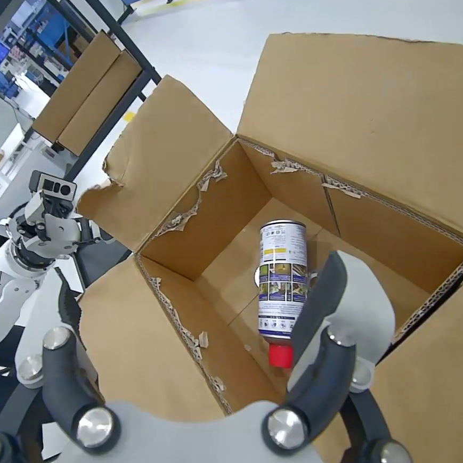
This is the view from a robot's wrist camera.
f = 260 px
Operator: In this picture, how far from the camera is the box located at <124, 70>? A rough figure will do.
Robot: About 25 in
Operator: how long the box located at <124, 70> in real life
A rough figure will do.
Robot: About 11 in
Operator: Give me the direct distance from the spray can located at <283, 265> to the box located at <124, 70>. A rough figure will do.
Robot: About 25 in
